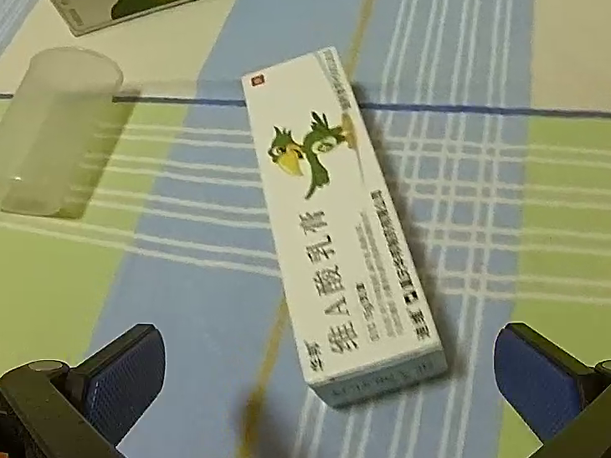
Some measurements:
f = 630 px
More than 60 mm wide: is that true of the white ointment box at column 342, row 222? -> no
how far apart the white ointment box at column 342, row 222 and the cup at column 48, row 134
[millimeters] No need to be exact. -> about 157 mm
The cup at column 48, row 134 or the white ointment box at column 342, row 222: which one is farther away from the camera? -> the cup
